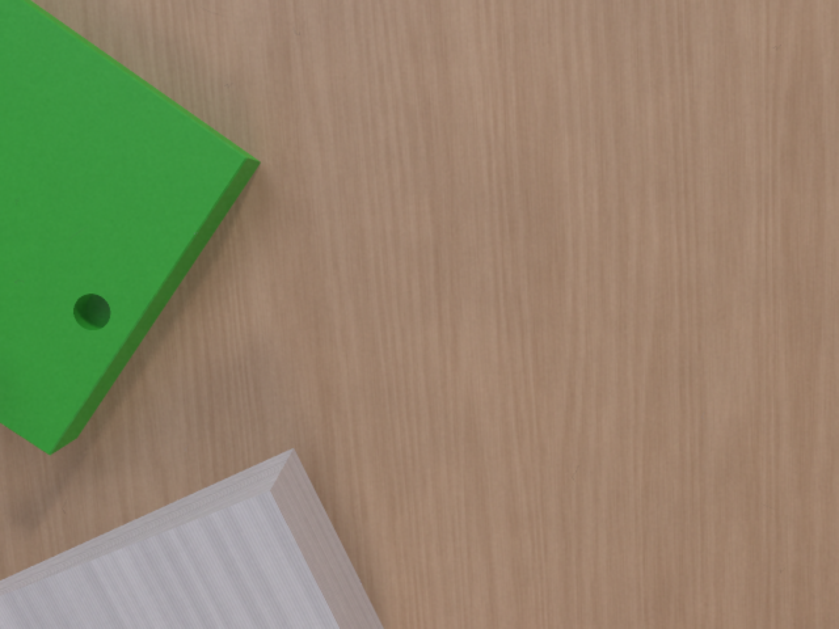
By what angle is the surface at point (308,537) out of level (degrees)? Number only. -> 90
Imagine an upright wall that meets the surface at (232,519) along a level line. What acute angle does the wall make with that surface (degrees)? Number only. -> 79
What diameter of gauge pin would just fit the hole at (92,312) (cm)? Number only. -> 1
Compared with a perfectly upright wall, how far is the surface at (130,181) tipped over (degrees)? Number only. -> 90
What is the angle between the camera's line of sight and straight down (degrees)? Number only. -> 7
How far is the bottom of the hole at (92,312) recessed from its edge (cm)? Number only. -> 1
